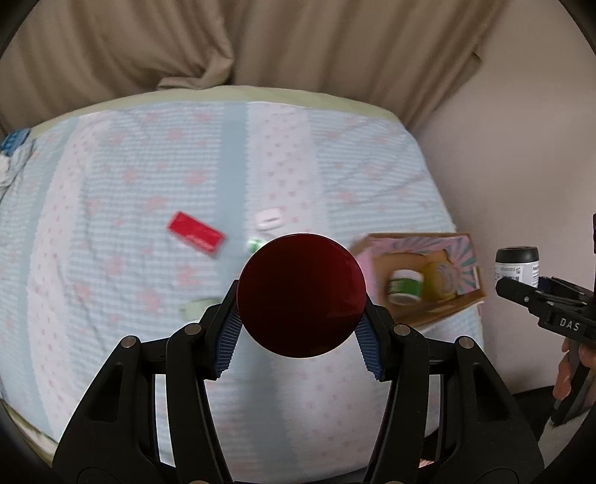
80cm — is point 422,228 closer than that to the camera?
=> yes
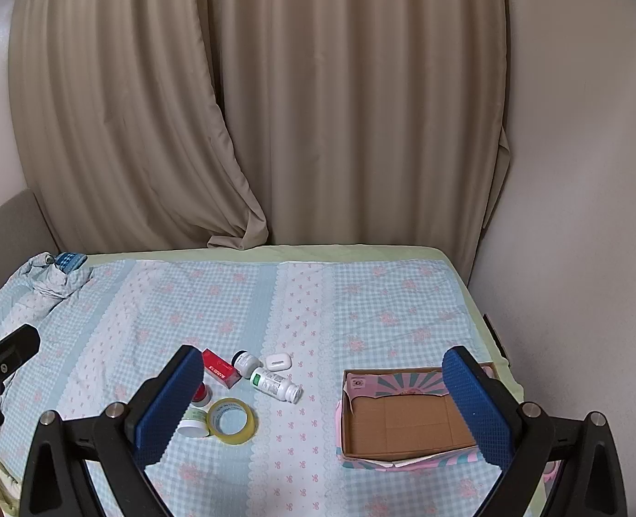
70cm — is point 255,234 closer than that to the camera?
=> no
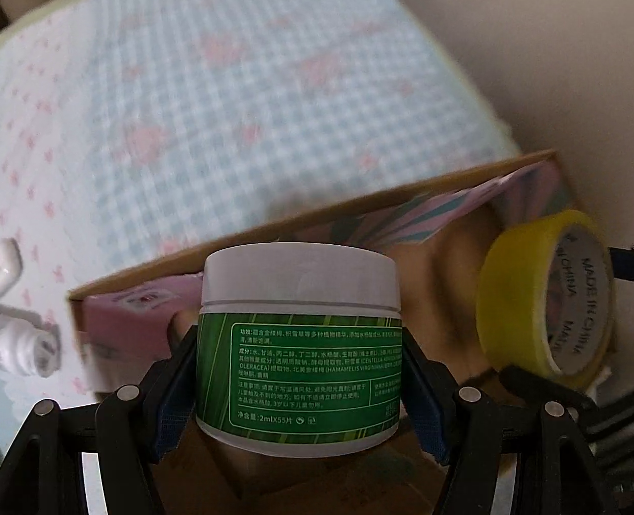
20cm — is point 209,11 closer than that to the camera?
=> no
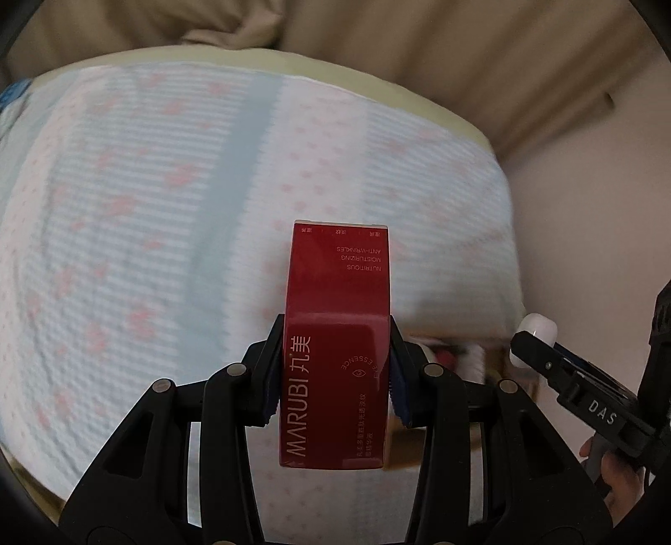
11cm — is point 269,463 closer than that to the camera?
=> no
